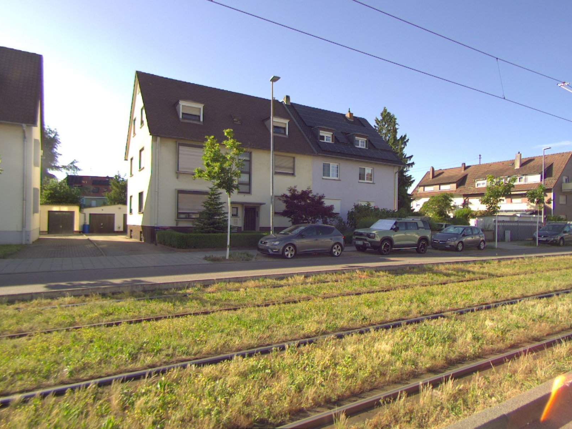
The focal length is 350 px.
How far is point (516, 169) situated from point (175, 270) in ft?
197

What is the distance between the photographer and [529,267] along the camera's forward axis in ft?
40.5

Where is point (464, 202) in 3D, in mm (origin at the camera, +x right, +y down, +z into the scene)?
(30646, -2022, 62221)

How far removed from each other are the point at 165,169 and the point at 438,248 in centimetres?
1690

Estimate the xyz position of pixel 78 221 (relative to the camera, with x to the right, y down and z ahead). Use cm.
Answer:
(-2142, 70, 3532)

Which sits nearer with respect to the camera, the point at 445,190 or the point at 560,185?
the point at 560,185

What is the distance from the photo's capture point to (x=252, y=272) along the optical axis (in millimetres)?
9926

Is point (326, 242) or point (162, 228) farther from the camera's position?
point (162, 228)

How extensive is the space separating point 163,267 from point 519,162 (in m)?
62.6

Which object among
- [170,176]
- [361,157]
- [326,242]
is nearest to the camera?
[326,242]

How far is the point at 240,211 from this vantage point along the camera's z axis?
80.1 ft

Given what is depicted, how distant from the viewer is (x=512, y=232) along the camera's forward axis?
32.8m

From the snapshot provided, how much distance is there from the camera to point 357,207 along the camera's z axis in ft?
76.3

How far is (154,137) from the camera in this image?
2126 centimetres

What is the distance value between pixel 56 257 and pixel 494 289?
13.7m

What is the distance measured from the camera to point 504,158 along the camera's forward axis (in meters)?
61.2

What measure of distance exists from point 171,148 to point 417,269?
16479 mm

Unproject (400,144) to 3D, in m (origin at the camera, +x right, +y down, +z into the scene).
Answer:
(13.82, -8.13, 43.45)

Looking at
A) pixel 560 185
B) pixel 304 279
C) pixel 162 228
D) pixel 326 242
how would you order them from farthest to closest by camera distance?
pixel 560 185 → pixel 162 228 → pixel 326 242 → pixel 304 279

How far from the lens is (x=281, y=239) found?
14788mm

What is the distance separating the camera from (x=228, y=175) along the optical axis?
44.1 ft

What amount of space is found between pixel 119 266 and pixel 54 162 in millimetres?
46025

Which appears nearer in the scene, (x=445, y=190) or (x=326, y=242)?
(x=326, y=242)
